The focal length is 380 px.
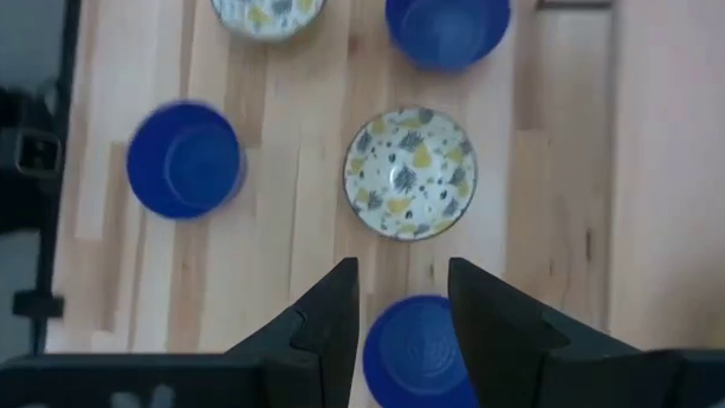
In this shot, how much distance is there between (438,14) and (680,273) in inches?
12.49

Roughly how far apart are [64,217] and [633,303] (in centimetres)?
53.5

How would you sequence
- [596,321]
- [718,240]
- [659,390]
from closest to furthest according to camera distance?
[659,390]
[718,240]
[596,321]

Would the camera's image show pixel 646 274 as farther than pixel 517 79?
No

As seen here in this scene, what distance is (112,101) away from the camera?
0.435 meters

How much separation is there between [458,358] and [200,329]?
0.862 feet

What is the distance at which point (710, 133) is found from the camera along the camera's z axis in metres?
0.234

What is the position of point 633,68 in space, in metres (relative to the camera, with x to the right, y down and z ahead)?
(0.173, -0.087, 0.241)

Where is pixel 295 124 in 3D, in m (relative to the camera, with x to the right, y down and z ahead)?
(-0.071, -0.084, 0.410)

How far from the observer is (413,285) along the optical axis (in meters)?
0.379

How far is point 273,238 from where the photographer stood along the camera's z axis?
0.401 meters

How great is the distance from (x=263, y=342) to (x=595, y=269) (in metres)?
0.386

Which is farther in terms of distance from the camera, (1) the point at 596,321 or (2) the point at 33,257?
(2) the point at 33,257

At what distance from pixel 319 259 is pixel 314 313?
32.4 centimetres

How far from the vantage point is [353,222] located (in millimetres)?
393

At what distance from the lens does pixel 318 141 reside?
406 millimetres

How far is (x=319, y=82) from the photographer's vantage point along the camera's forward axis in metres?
0.412

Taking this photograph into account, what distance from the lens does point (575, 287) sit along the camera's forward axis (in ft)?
1.193

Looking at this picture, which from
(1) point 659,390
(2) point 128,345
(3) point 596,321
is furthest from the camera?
(2) point 128,345

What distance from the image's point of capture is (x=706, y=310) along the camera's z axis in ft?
0.739

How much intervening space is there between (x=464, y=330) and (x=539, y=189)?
0.324m

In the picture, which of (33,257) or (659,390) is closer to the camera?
(659,390)

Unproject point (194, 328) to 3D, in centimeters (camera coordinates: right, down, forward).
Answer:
(-17.5, 12.9, 40.0)
